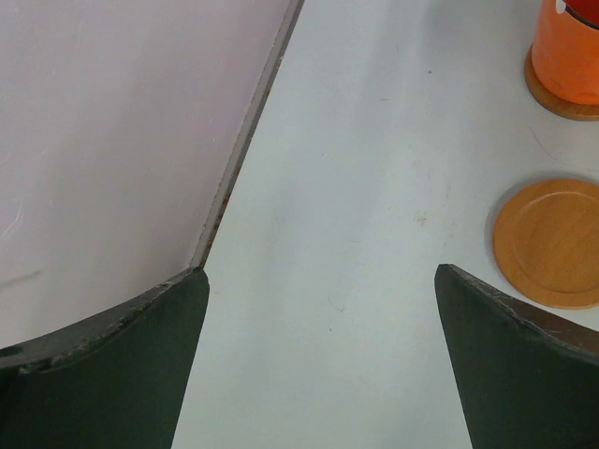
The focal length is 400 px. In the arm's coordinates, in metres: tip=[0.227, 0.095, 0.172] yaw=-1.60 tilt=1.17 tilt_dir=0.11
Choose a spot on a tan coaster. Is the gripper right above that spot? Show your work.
Tan coaster: pixel (567, 229)
Where the gripper would land: (392, 308)
Offset right in the image ≈ 0.123 m
Offset up in the image ≈ 0.049 m
Image right, in the arm's axes = (cos(yaw), sin(yaw)) = (cos(-1.60), sin(-1.60)) = (-0.029, -1.000)
Image up, in the arm's axes = (-sin(yaw), cos(yaw)) = (1.000, -0.029)
Move = offset right × image right + offset up × image up = 0.123 × (-0.029, -1.000) + 0.049 × (1.000, -0.029) = (0.045, -0.124) m
New position = tip + move = (0.227, 0.095) + (0.045, -0.124) = (0.272, -0.029) m
Length of the move = √(0.045² + (-0.124)²) = 0.132 m
Lined up (within 0.02 m)? 0.132 ≥ 0.02, so no
